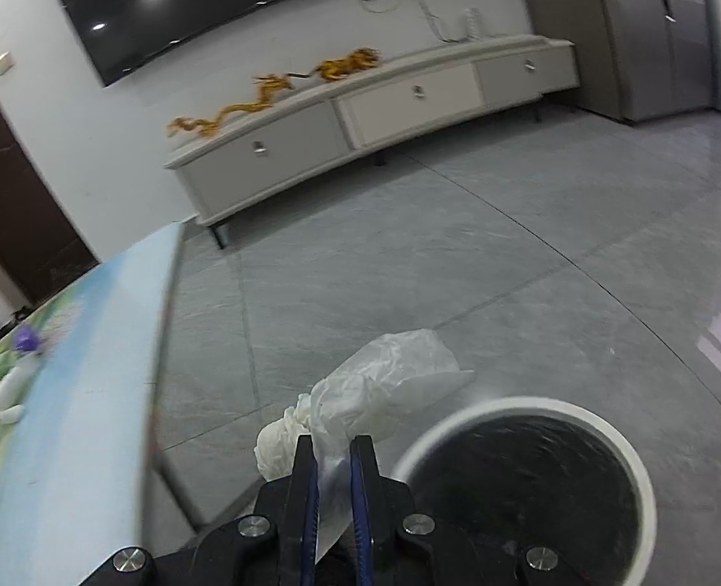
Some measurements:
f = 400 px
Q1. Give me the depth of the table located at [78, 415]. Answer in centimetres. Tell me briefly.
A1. Depth: 23 centimetres.

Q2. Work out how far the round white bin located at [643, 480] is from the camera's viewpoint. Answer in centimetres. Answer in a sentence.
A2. That's 26 centimetres.

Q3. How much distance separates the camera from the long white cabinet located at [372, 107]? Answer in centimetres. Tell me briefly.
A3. Around 140 centimetres.

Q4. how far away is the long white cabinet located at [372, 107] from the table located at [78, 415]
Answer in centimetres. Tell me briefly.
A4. Straight line: 143 centimetres.

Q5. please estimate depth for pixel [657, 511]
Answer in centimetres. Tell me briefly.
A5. Around 41 centimetres.

